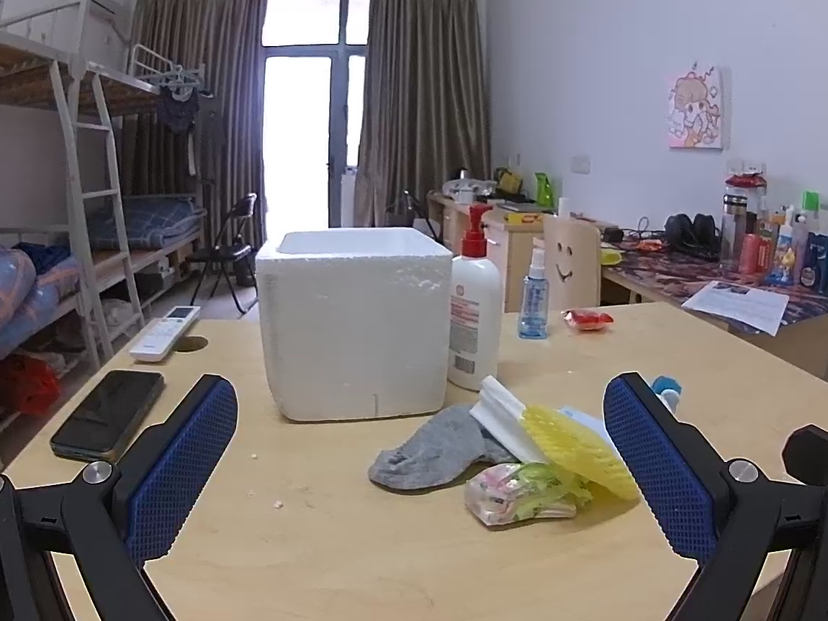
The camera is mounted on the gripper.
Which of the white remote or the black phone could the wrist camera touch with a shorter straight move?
The black phone

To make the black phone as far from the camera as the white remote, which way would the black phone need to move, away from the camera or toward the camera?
Away from the camera

